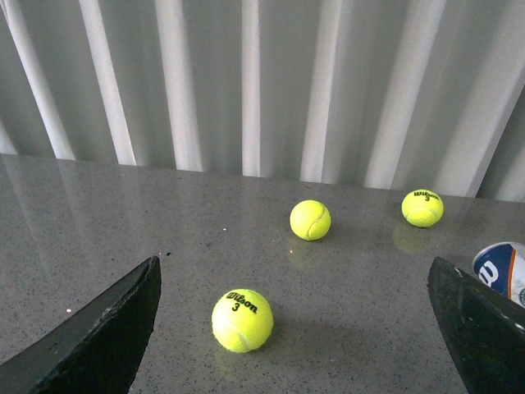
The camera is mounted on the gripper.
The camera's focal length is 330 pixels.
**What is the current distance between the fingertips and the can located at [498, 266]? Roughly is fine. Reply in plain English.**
The distance from the fingertips to the can located at [498, 266] is 37 centimetres.

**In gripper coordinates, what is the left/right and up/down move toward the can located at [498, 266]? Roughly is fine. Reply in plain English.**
Aligning the claw with the can located at [498, 266] in the end effector's frame takes 26 centimetres right and 18 centimetres down.

